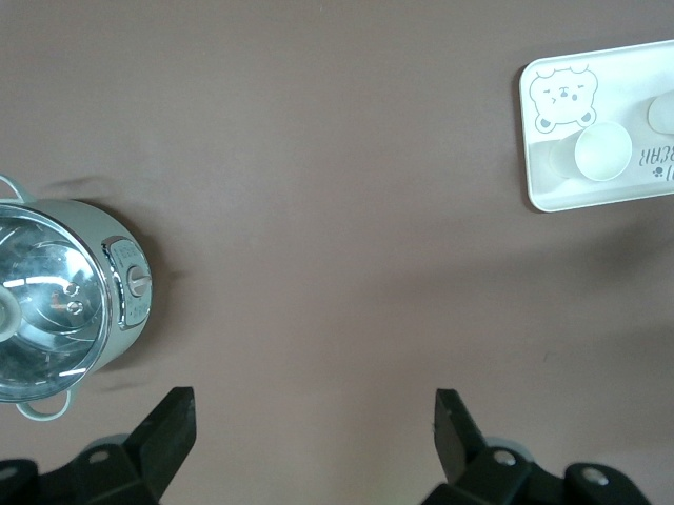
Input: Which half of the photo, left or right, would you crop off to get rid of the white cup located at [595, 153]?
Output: right
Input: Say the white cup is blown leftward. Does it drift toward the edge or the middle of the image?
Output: the middle
